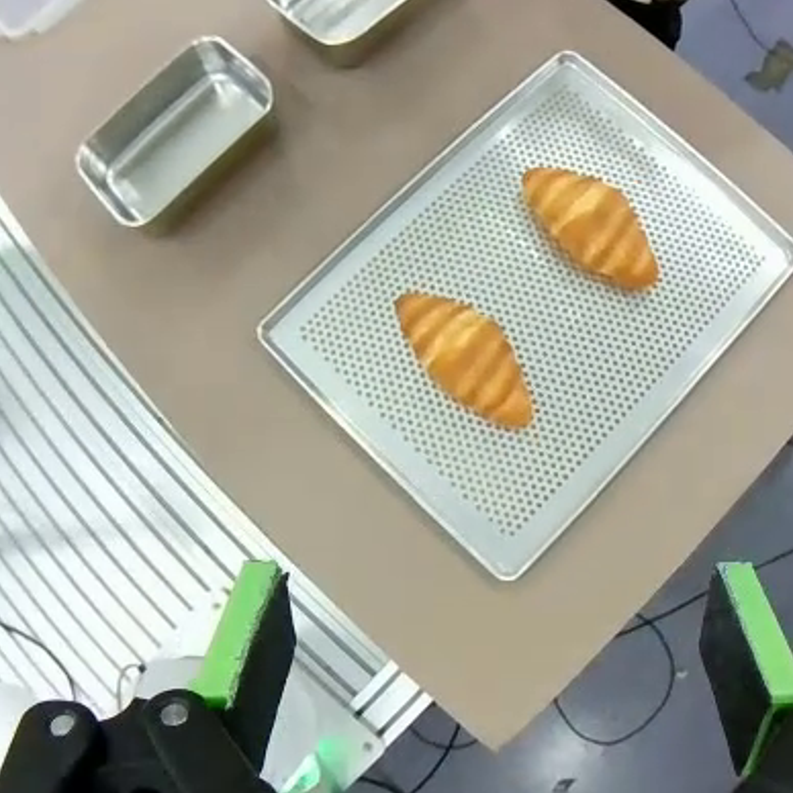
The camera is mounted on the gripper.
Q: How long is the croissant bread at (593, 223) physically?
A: 13.7 cm
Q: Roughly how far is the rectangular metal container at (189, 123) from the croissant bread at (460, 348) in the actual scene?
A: 36.7 cm
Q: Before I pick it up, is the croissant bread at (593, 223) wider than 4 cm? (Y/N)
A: Y
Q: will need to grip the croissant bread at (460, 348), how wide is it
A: 6.6 cm
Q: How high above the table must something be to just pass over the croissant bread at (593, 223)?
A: 5.2 cm
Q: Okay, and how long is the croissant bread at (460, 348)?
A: 14.3 cm
